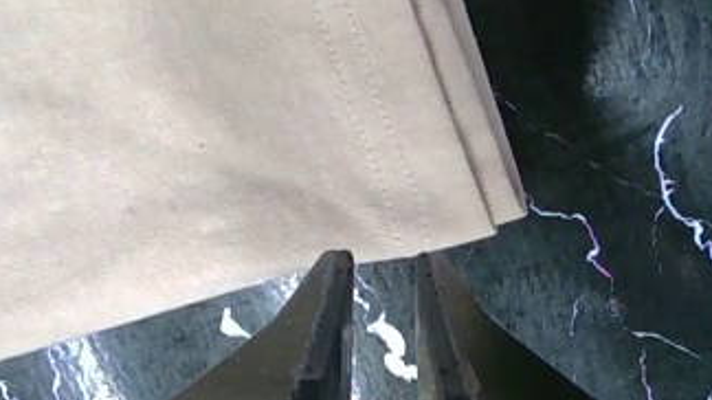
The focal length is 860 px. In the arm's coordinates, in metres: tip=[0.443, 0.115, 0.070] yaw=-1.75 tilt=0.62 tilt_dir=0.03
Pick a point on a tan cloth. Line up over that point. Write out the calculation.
Tan cloth: at (71, 27)
Going straight down, the gripper lands at: (417, 189)
Offset right in the picture ≈ -0.082 m
Offset up in the picture ≈ 0.037 m
Picture right, in the arm's axes = (cos(yaw), sin(yaw)) = (cos(-1.75), sin(-1.75)) = (-0.178, -0.984)
Picture up, in the arm's axes = (-sin(yaw), cos(yaw)) = (0.984, -0.178)
Move = offset right * picture right + offset up * picture up = -0.082 * (-0.178, -0.984) + 0.037 * (0.984, -0.178) = (0.051, 0.074) m
Goal = tip + move = (0.443, 0.115) + (0.051, 0.074) = (0.494, 0.189) m
Distance to move = sqrt(0.051^2 + 0.074^2) = 0.090 m
Already lined up (within 0.02 m)? 0.090 >= 0.02, so no
